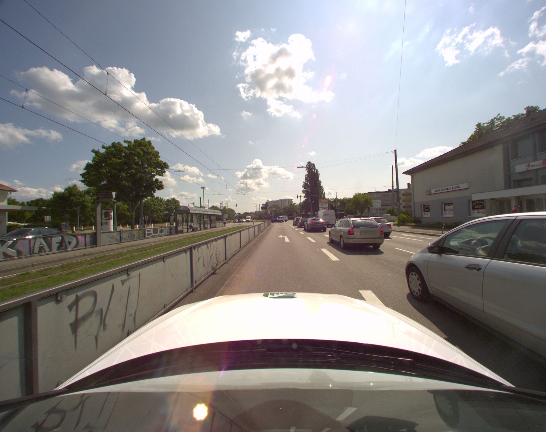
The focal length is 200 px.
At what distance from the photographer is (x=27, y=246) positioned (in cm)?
913

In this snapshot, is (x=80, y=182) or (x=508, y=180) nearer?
(x=508, y=180)

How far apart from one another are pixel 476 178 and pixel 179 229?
2911 cm

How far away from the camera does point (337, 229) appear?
34.1ft

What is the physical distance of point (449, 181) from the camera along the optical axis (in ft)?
66.5

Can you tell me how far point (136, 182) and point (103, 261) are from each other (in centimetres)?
2325

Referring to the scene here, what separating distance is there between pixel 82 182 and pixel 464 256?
33715 mm

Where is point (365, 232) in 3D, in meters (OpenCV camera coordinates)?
(3.79, 0.73, 8.72)

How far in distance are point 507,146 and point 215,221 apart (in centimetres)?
3421

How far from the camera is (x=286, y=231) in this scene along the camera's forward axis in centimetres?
2204

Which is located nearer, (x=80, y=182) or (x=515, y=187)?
(x=515, y=187)

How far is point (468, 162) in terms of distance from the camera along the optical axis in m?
18.2

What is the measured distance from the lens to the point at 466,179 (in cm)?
1845

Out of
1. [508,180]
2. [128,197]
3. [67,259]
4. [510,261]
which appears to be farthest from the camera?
[128,197]

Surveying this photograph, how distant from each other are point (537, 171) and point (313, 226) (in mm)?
15798

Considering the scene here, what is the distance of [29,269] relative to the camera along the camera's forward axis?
7.51 metres

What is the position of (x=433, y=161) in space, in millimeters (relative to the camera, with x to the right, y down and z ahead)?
(16426, -5511, 21391)

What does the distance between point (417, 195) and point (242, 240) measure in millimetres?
24489

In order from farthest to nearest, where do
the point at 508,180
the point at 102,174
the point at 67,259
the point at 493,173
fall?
1. the point at 102,174
2. the point at 493,173
3. the point at 508,180
4. the point at 67,259

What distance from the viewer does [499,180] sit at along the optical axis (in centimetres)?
1565

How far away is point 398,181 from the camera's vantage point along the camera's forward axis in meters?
32.1

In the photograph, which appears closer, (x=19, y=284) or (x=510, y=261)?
(x=510, y=261)

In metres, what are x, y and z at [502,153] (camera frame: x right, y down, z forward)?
(17.00, -4.53, 15.43)
